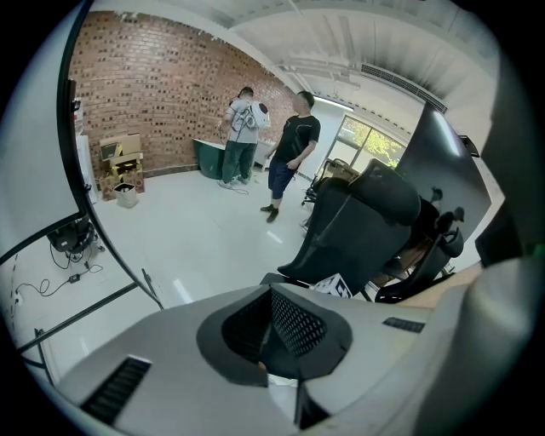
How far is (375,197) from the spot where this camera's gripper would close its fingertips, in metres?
0.542

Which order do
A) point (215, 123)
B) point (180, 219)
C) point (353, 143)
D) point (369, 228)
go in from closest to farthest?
point (369, 228), point (180, 219), point (215, 123), point (353, 143)

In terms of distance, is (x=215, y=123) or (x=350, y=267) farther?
(x=215, y=123)

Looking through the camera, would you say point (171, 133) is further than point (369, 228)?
Yes

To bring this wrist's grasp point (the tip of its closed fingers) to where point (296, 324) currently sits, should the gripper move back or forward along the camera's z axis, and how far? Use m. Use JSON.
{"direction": "back", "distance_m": 0.044}

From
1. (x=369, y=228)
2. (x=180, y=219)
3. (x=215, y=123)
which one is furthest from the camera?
(x=215, y=123)

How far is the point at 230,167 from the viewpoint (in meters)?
1.885

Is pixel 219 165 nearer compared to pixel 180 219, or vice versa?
pixel 180 219

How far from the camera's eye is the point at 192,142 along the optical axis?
5.661 feet

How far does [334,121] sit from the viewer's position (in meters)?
3.169

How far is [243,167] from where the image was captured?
211.0cm

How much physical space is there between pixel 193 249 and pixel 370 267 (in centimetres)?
132.1

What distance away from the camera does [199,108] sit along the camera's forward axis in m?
1.475

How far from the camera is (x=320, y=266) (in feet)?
2.033

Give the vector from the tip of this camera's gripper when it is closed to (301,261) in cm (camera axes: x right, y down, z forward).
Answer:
(14.1, 19.7, 54.0)

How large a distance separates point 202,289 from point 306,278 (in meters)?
0.756

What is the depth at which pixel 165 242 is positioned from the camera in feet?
3.182

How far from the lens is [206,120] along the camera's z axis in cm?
168.0

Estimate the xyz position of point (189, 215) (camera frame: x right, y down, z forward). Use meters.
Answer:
(-0.963, 0.002, 1.335)

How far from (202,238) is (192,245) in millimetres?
125

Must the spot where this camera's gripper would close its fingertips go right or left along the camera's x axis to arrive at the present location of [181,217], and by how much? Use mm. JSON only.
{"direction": "left", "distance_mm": 1027}

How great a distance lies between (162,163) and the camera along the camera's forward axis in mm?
1515

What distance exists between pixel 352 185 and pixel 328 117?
419.8cm

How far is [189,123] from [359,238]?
2456 mm

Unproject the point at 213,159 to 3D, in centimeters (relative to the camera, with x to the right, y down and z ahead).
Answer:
(-97.5, -90.6, 190.3)

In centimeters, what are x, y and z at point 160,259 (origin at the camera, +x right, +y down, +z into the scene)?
(-93.4, 37.1, 83.7)

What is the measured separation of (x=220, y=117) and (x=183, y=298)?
257.3 centimetres
